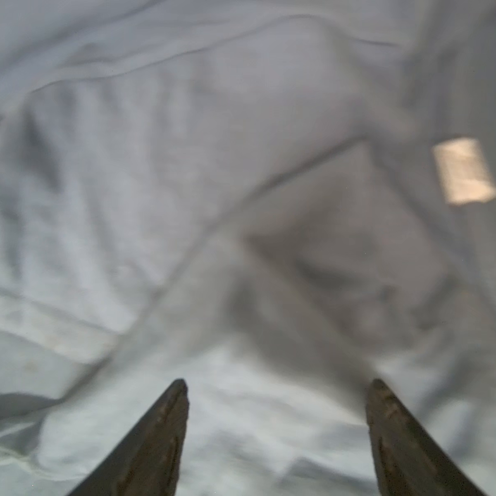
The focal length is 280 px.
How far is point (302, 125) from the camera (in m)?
0.141
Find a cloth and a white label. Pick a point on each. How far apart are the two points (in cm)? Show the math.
Cloth: pixel (165, 200), depth ≈ 14.7 cm
White label: pixel (468, 184), depth ≈ 13.3 cm
Gap across the image ≈ 15.1 cm
Depth gap = 14.7 - 13.3 = 1.4 cm
Distance = √(gap across the image² + depth gap²) = √(15.1² + 1.4²) = 15.2 cm
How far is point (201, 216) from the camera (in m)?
0.146
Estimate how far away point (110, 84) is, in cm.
15.0
